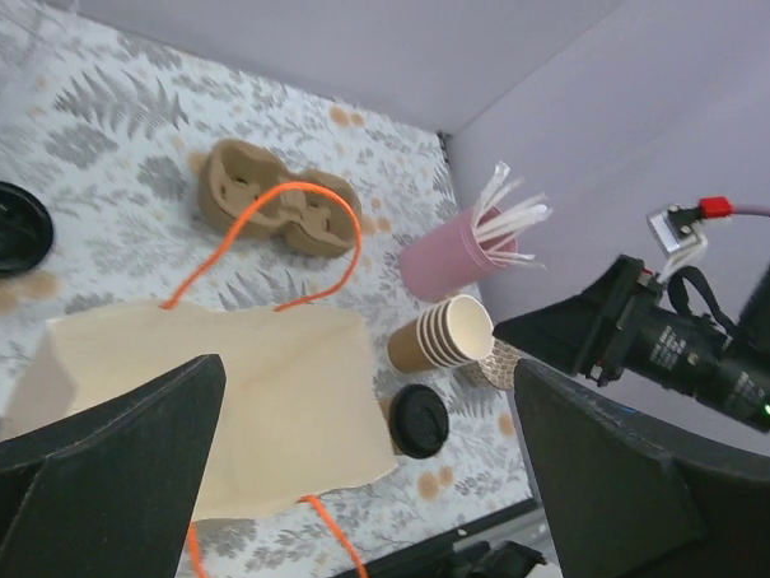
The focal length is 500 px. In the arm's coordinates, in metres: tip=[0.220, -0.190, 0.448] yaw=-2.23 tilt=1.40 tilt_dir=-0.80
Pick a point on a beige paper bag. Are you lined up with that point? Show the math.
Beige paper bag: pixel (293, 357)
Going straight down, the gripper lands at: (81, 496)
Offset right in the image ≈ 0.068 m
Offset up in the image ≈ 0.074 m
Image right, in the arm's axes = (cos(yaw), sin(yaw)) = (cos(-2.23), sin(-2.23)) = (-0.612, -0.790)
Image up, in the arm's axes = (-sin(yaw), cos(yaw)) = (0.790, -0.612)
Move = offset right · image right + offset up · image up = 0.068 · (-0.612, -0.790) + 0.074 · (0.790, -0.612) = (0.017, -0.099) m
New position = tip + move = (0.220, -0.190) + (0.017, -0.099) = (0.237, -0.289) m
Distance to move = √(0.017² + (-0.099)²) = 0.100 m
Lined up (within 0.02 m)? 0.100 ≥ 0.02, so no
